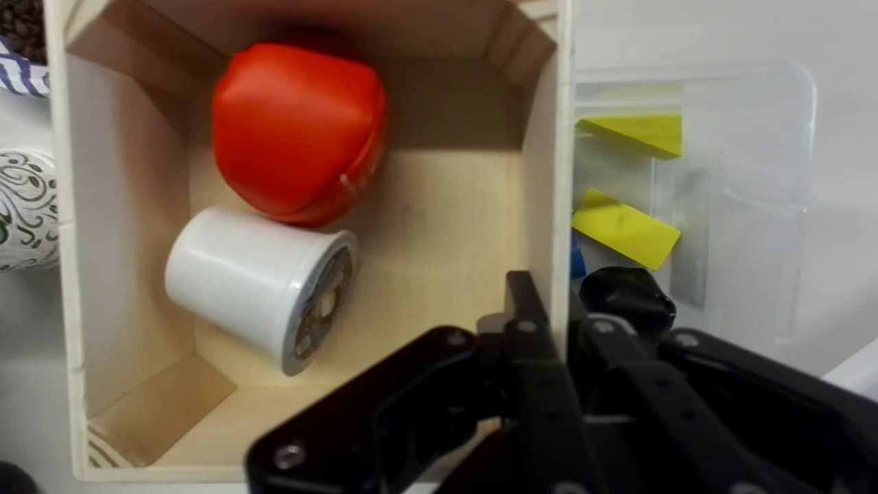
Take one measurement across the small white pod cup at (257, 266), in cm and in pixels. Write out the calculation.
True size ≈ 5.7 cm
Opposite edges: (187, 224), (337, 315)
Size in pixels = sqrt((337 - 187)^2 + (315 - 224)^2) = 175 px
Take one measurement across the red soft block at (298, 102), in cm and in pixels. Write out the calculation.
True size ≈ 5.1 cm
Opposite edges: (226, 179), (342, 58)
Size in pixels = sqrt((342 - 226)^2 + (179 - 58)^2) = 168 px
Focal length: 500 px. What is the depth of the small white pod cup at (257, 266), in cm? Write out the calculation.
Distance from the camera = focal length * true size / size in pixels = 500 * 5.7 / 175 = 16.3 cm
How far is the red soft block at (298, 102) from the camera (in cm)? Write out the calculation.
Distance from the camera = focal length * true size / size in pixels = 500 * 5.1 / 168 = 15.2 cm
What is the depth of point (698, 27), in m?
0.319
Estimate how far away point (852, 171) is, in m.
0.333
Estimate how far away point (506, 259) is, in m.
0.192
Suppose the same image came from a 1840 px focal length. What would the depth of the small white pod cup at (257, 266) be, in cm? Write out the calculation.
Distance from the camera = focal length * true size / size in pixels = 1840 * 5.7 / 175 = 59.9 cm
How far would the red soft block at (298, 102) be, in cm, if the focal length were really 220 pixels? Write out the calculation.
Distance from the camera = focal length * true size / size in pixels = 220 * 5.1 / 168 = 6.7 cm
